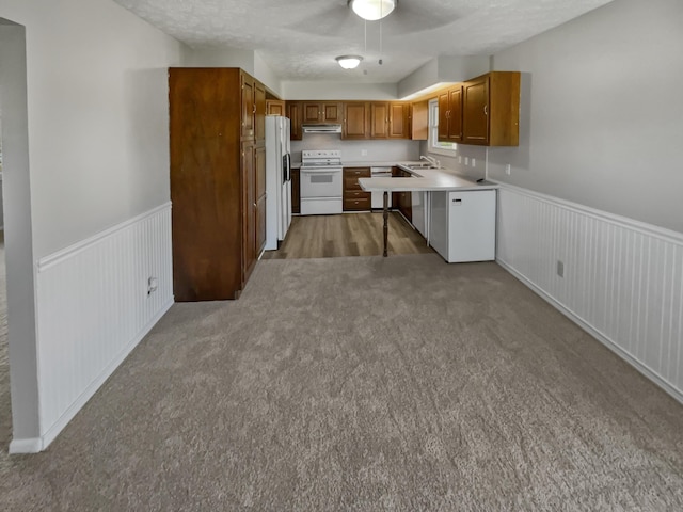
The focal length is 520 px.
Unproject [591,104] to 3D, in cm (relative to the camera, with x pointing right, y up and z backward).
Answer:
(182, 110, -378)

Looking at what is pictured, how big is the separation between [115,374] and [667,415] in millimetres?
3063

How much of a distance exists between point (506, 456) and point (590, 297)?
1963 millimetres

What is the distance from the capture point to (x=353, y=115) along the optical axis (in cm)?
946

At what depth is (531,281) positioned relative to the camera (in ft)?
16.0

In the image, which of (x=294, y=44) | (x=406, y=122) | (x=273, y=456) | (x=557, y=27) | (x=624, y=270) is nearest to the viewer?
(x=273, y=456)

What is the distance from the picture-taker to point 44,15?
2.38 metres

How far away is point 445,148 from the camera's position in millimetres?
8023

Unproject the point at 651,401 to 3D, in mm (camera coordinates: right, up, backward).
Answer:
(1656, -778, -2783)

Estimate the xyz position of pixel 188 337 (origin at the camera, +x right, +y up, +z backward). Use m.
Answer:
(-1.11, -0.59, -3.79)

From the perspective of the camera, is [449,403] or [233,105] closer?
[449,403]

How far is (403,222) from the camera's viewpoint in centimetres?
853

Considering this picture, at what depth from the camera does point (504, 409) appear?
8.89ft

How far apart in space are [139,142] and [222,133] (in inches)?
32.9

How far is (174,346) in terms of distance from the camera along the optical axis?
362 centimetres

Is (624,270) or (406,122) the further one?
(406,122)

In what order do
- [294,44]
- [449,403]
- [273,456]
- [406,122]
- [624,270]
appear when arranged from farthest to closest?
[406,122]
[294,44]
[624,270]
[449,403]
[273,456]

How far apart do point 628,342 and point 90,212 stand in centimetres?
335

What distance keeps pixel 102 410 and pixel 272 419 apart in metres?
0.91

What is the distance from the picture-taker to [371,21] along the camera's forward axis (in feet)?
14.1

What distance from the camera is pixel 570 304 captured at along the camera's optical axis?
4.13m

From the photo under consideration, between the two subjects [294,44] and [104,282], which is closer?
[104,282]

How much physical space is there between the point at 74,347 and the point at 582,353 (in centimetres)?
307
